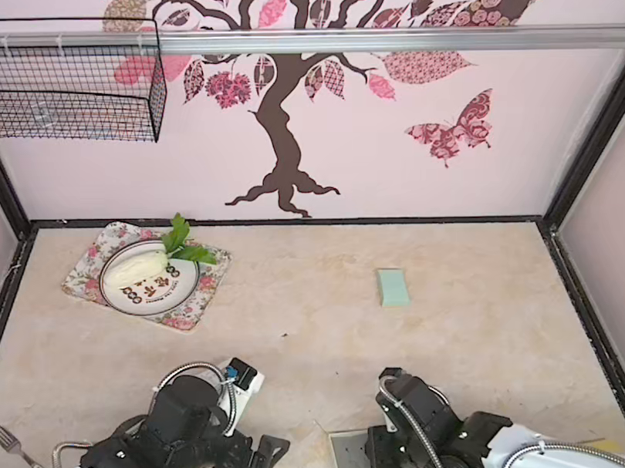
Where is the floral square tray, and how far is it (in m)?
(129, 268), 1.082 m
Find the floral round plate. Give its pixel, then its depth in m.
(140, 278), 1.094 m
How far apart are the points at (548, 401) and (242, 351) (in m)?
0.539
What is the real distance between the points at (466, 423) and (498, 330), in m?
0.456
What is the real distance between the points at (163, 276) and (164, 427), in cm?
53.3
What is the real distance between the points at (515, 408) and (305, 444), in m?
0.367
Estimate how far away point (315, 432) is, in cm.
92.7
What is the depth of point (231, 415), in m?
0.670
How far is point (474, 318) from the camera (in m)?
1.078
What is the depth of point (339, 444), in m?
0.880
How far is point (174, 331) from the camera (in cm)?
105.1
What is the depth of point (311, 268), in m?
1.159
